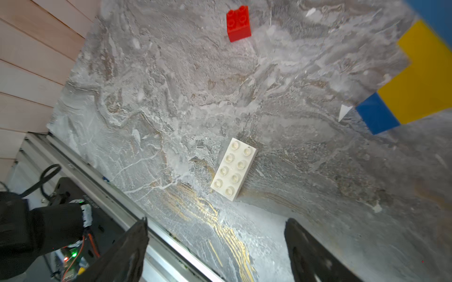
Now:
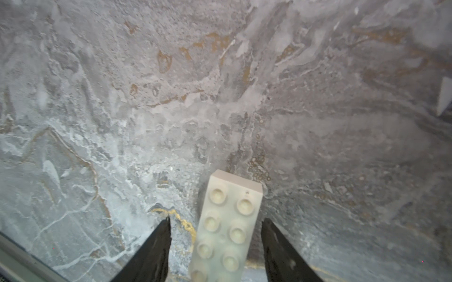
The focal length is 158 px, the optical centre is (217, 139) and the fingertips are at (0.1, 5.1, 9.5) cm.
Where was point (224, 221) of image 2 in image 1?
[235, 158]
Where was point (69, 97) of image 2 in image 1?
[156, 96]
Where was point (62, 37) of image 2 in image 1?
[159, 67]
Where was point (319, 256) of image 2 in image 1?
[278, 188]
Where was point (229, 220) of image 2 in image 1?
[237, 157]
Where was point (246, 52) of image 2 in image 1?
[253, 84]
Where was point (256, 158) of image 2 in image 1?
[251, 136]
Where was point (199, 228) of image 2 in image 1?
[222, 161]
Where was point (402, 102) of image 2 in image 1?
[323, 114]
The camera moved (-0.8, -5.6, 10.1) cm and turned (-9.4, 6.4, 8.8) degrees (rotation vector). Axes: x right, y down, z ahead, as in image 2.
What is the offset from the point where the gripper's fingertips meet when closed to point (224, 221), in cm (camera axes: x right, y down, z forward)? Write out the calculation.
In image 1: (235, 158)
Lens distortion: small
Without the rotation = (235, 158) rotated by (9.4, -6.4, -8.8) degrees = (218, 130)
Disparity in y = 130 - 221 = -91 px
Pixels from centre = 130 - 139 = -9 px
Depth = (focal length × move down - pixels from centre × move ahead) / disparity = (158 × (-5.6) - (-9) × 10.1) / (-91) = (-884.8 - (-90.9)) / (-91) = -793.9 / (-91) = 8.7 cm
Right of the camera ≈ 0.4 cm
Down from the camera ≈ 4.2 cm
From the fingertips = (right, down, depth) - fingertips = (0.4, 4.2, 8.7) - (0.1, 5.1, 9.5) = (0.3, -0.9, -0.8) cm
Between the fingers? maybe
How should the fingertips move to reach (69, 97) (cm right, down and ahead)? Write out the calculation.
In image 1: (156, 96)
Lens distortion: small
Without the rotation = (156, 96) rotated by (9.4, -6.4, -8.8) degrees = (122, 76)
Disparity in x = 122 - 69 = 53 px
Pixels from centre = 122 - 217 = -95 px
Depth = (focal length × move right - pixels from centre × move ahead) / disparity = (158 × (-0.8) - (-95) × 10.1) / 53 = (-126.4 - (-959.5)) / 53 = 833.1 / 53 = 15.7 cm
Right of the camera ≈ -14.7 cm
Down from the camera ≈ -3.9 cm
From the fingertips = (right, down, depth) - fingertips = (-14.7, -3.9, 15.7) - (0.1, 5.1, 9.5) = (-14.8, -9.0, 6.2) cm
Between the fingers? no
